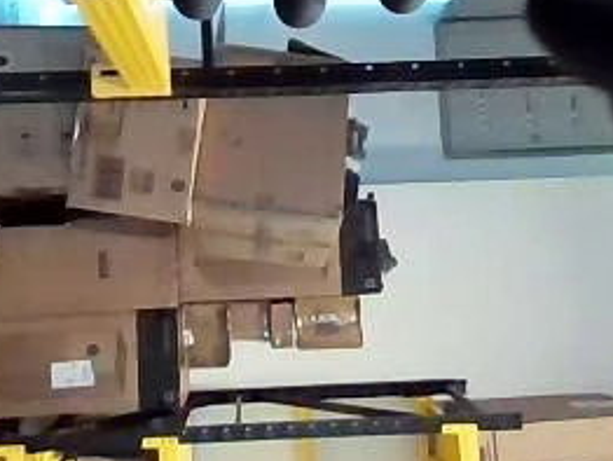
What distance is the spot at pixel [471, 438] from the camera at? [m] 1.89 m
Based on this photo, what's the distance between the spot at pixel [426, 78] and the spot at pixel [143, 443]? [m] 1.14 m
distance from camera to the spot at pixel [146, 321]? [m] 1.65 m
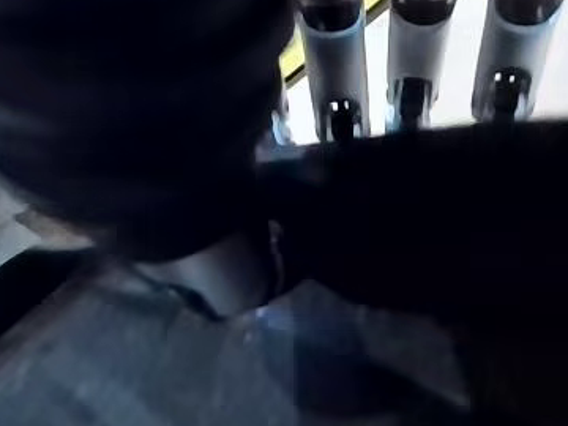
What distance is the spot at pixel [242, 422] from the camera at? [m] 0.13 m
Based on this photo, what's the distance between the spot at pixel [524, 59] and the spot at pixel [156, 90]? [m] 0.09 m
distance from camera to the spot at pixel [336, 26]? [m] 0.12 m
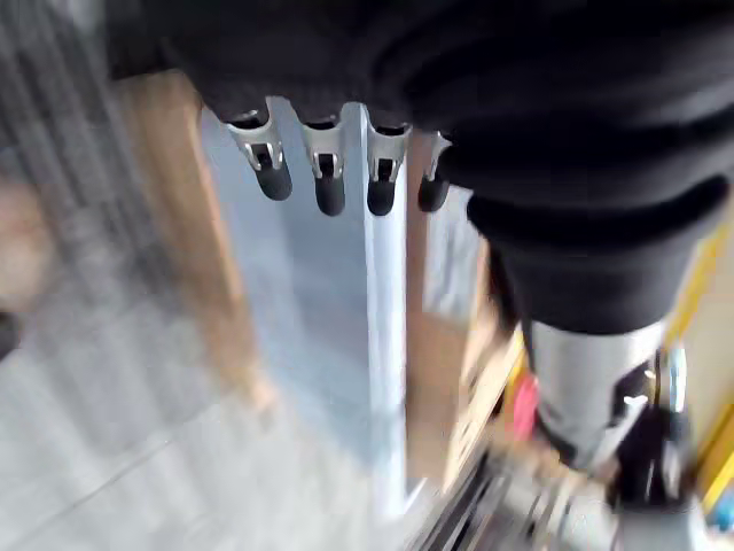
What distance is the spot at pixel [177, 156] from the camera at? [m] 0.47 m
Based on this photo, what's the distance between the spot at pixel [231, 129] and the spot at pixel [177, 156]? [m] 0.44 m
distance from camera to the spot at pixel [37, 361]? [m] 0.45 m
